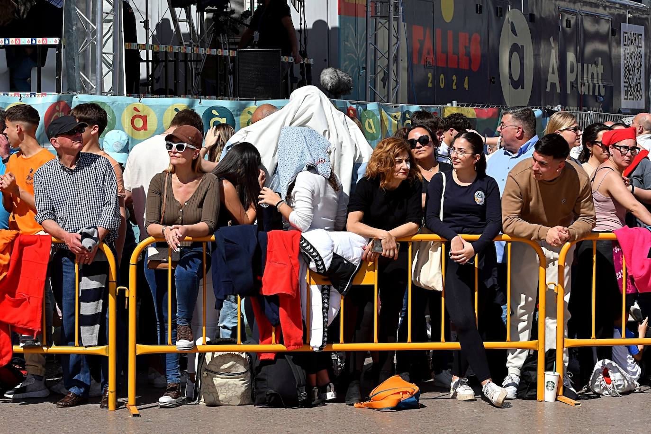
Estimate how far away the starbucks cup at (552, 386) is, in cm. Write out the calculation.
Edges: (551, 371), (551, 402)
Real size ≈ 20.7 cm
Apparent size = 402 − 371 = 31 px
Focal length ≈ 1780 px
Depth = focal length × real size ÷ apparent size = 1780 × 20.7 ÷ 31 = 1188.6 cm
